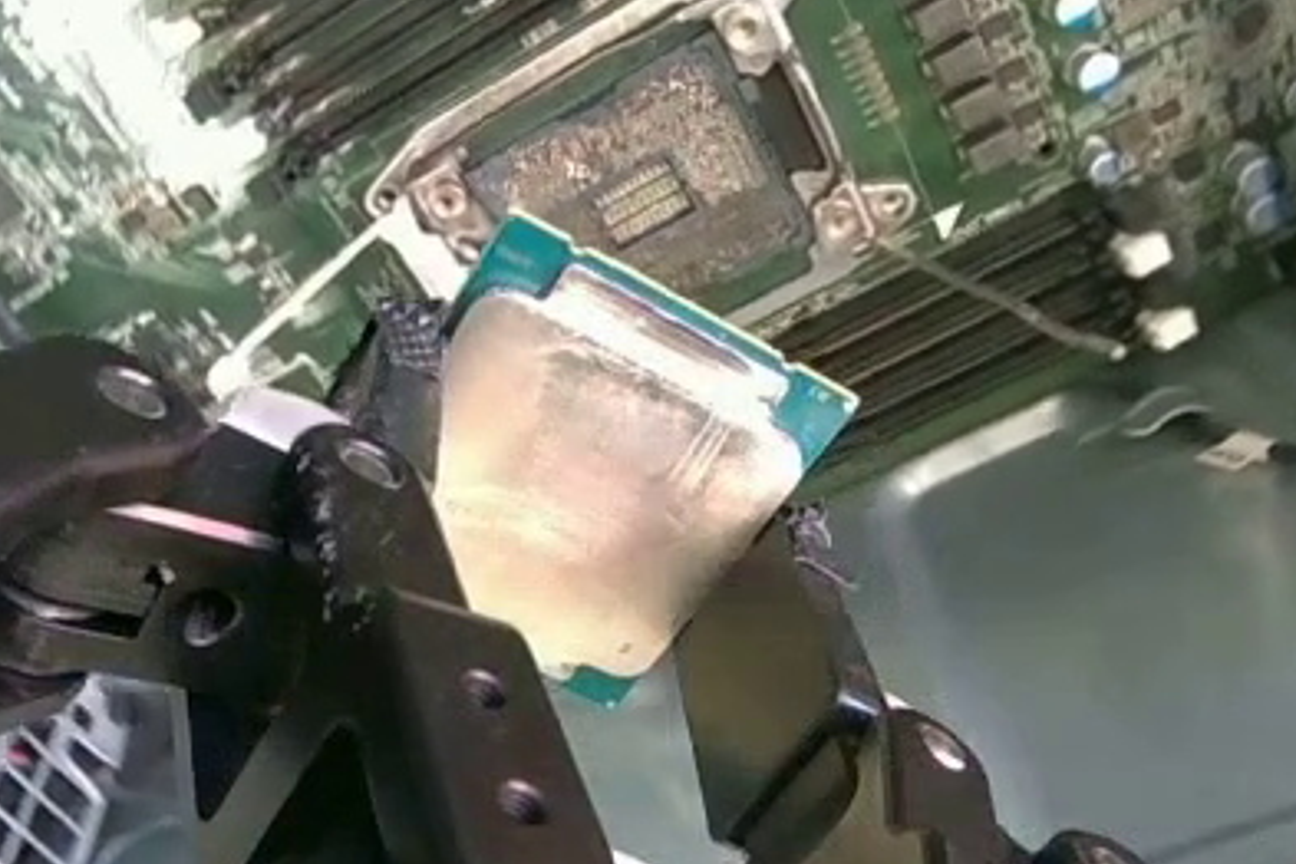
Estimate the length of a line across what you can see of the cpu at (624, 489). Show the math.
Real span ≈ 4.0 cm
Opposite edges: (440, 384), (738, 554)
Apparent span = sqrt((738 - 440)^2 + (554 - 384)^2) = 343 px
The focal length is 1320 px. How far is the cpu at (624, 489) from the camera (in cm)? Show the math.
Distance = focal length * real span / apparent span = 1320 * 4.0 / 343 = 15.4 cm
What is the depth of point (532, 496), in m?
0.147
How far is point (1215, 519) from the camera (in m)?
0.261
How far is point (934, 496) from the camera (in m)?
0.313
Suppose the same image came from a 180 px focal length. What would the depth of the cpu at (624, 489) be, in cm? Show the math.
Distance = focal length * real span / apparent span = 180 * 4.0 / 343 = 2.1 cm
